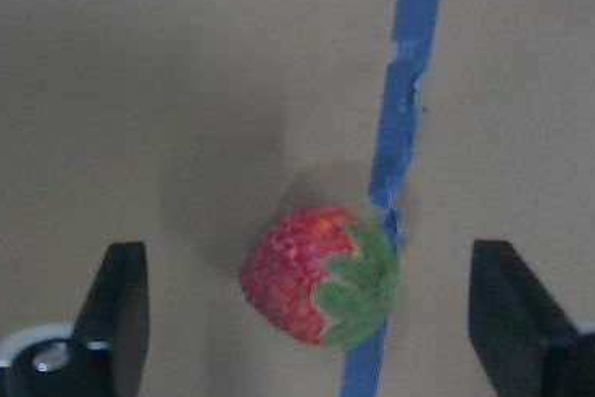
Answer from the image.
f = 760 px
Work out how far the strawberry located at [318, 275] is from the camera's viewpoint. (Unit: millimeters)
~160 millimeters
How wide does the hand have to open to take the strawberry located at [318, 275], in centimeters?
~3.2 centimeters
